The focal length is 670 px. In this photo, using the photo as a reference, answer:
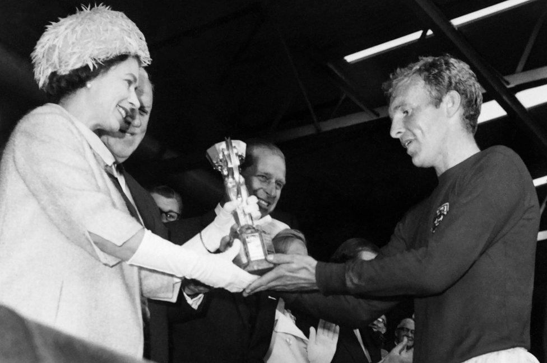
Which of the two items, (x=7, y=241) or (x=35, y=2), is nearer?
(x=7, y=241)

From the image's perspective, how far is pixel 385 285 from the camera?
1773 millimetres

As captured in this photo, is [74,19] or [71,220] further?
[74,19]

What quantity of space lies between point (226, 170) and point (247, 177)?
3.52ft

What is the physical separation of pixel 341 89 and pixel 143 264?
5239 millimetres

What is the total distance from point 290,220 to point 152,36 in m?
2.00

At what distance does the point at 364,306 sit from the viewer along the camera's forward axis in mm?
2117

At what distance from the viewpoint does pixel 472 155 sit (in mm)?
1974

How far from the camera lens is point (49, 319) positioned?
137 cm

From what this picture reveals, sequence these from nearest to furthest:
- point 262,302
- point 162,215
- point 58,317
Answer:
1. point 58,317
2. point 262,302
3. point 162,215

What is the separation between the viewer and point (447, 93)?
2.08 m

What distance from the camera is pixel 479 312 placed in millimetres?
1630

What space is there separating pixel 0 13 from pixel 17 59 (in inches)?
14.4

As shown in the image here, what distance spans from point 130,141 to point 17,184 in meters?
0.76

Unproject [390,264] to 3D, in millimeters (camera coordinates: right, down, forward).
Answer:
(312, 221, 1777)

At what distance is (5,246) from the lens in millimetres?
1409

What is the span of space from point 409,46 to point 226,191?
437cm

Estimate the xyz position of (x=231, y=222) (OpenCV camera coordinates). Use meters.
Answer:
(-0.14, 0.14, 2.18)

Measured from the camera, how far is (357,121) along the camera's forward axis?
6.96 metres

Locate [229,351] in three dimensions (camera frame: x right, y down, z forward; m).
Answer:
(-0.16, 0.63, 2.48)

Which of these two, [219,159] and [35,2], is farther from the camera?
[35,2]

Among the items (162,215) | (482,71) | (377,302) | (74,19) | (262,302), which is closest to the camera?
(74,19)

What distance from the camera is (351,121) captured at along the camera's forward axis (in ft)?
22.9
